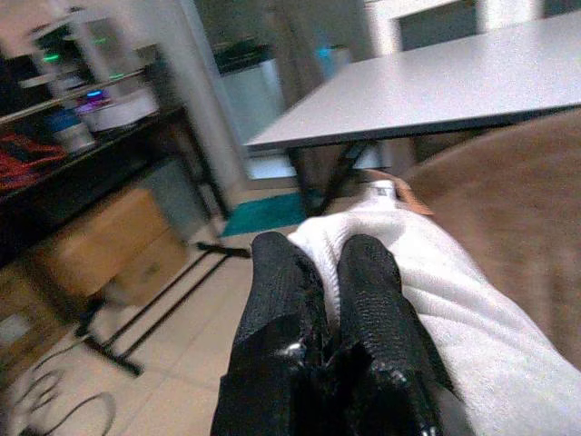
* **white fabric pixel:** <399, 246>
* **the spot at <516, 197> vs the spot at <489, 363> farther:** spot at <516, 197>
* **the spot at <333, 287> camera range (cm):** 8.1
